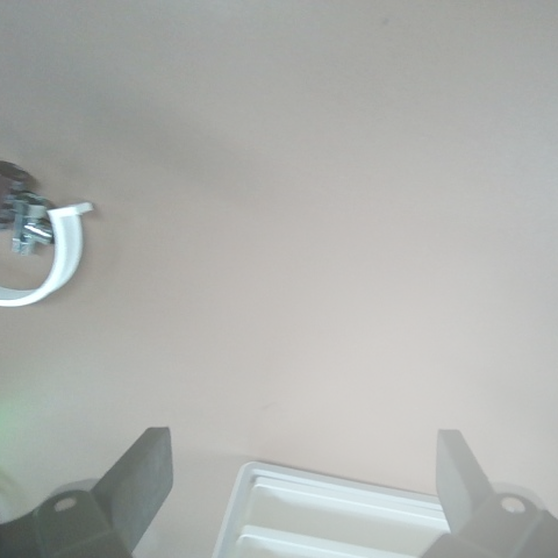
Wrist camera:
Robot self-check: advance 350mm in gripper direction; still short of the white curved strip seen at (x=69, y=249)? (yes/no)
no
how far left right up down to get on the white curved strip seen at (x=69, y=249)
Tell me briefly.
Needs 238mm left and 72mm up to point at the white curved strip seen at (x=69, y=249).
